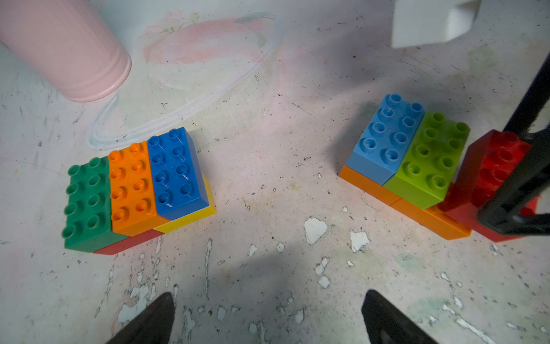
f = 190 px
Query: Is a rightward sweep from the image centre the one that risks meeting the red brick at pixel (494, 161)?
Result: yes
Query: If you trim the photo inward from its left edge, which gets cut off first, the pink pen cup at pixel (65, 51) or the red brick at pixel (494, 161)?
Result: the pink pen cup
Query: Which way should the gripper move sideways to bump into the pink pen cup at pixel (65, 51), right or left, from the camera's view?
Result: left
